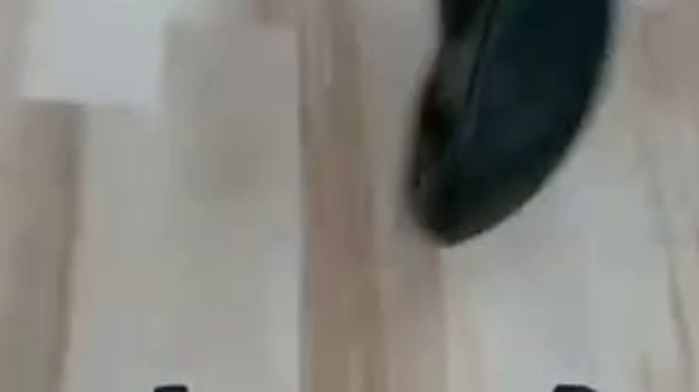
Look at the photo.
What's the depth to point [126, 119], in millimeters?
The camera is 264 mm from point [126, 119].
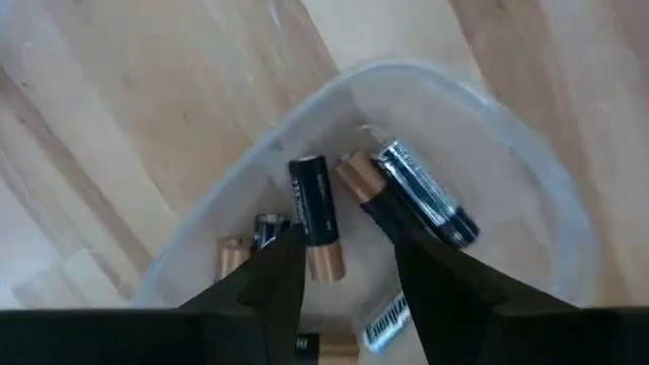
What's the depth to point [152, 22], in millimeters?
The camera is 121 mm from point [152, 22].
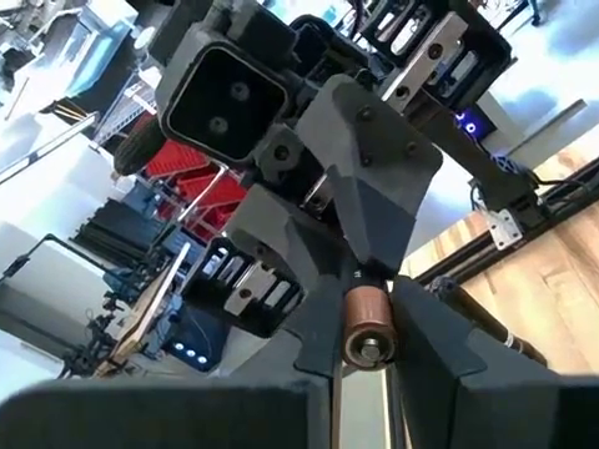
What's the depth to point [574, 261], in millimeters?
The camera is 672 mm from point [574, 261].
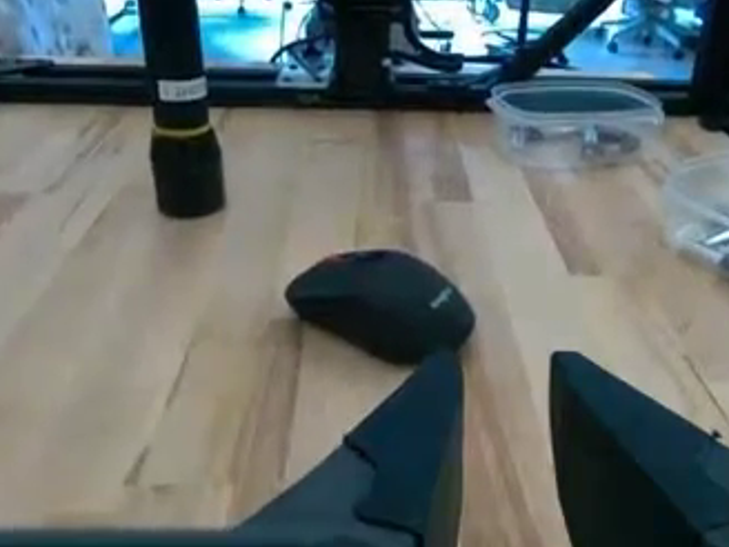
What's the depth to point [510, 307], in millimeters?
The camera is 415 mm from point [510, 307].
